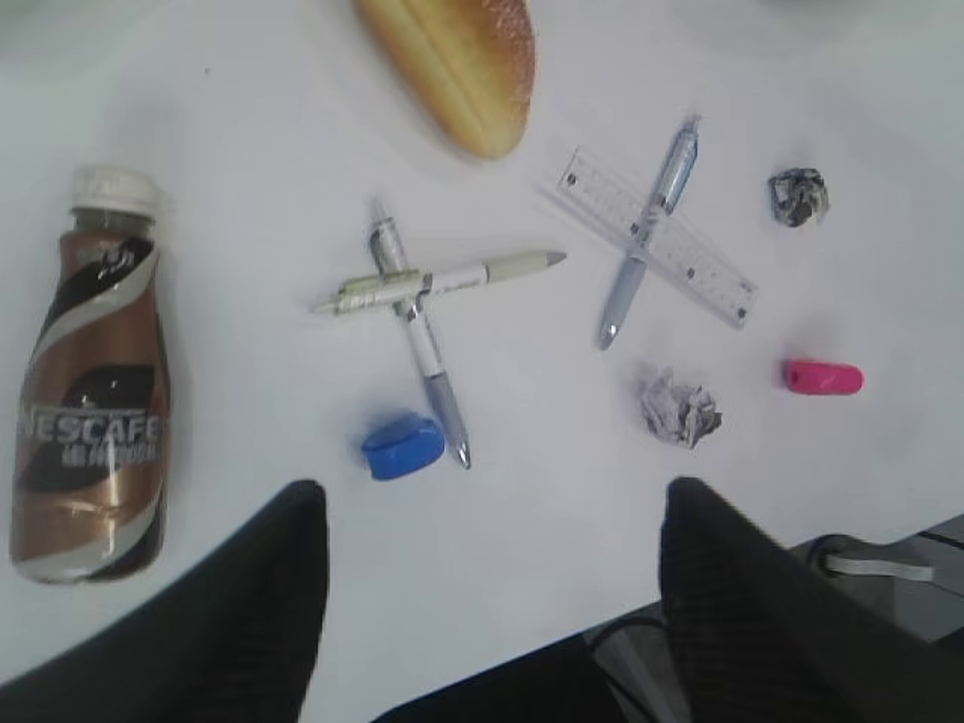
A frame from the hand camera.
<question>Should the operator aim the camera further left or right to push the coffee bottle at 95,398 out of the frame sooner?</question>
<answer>right</answer>
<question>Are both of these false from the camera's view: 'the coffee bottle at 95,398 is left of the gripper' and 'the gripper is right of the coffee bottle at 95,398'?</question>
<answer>no</answer>
